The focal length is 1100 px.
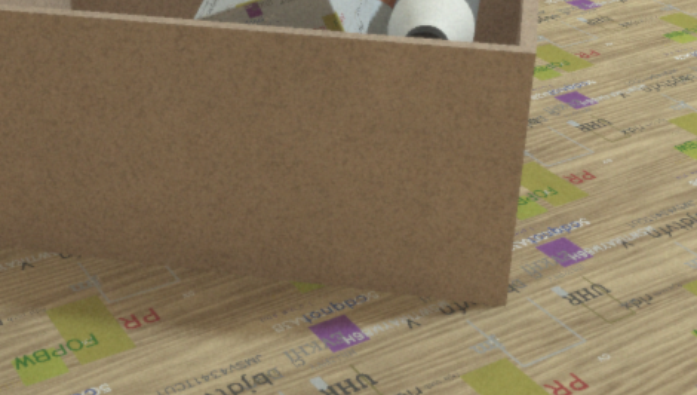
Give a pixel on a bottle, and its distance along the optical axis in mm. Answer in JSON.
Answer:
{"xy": [438, 0], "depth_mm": 692}

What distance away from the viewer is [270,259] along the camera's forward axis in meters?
0.711

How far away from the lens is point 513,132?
2.101 ft

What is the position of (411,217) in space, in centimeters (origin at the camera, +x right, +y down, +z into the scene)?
(3.9, 1.2, 67.9)

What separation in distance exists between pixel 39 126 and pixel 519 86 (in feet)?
0.982

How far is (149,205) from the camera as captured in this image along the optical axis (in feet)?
2.316

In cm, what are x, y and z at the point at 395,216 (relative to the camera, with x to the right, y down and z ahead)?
(2.9, 1.1, 68.0)

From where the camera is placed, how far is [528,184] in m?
0.839

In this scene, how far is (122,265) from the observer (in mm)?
727

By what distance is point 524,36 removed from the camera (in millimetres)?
638

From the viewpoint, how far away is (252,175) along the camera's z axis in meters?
0.683

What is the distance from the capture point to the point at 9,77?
2.222 feet
